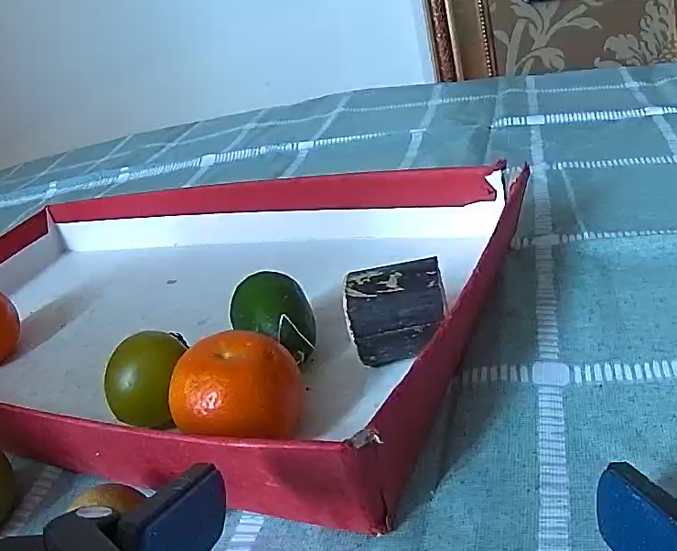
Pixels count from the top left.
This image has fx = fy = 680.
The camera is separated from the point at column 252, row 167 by 20.9in.
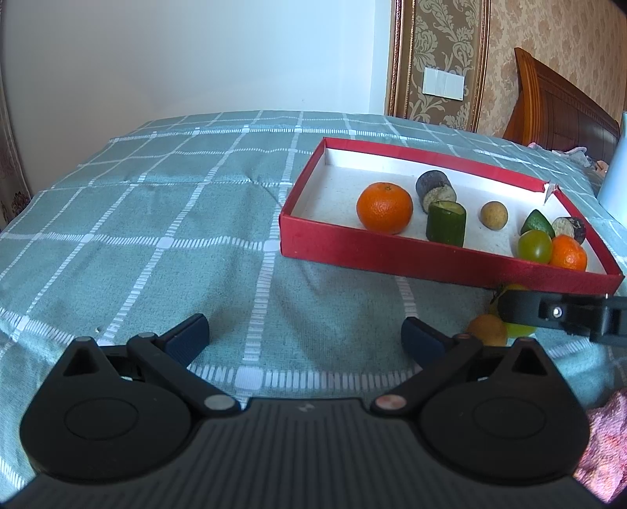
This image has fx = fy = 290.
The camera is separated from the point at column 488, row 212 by 9.3in.
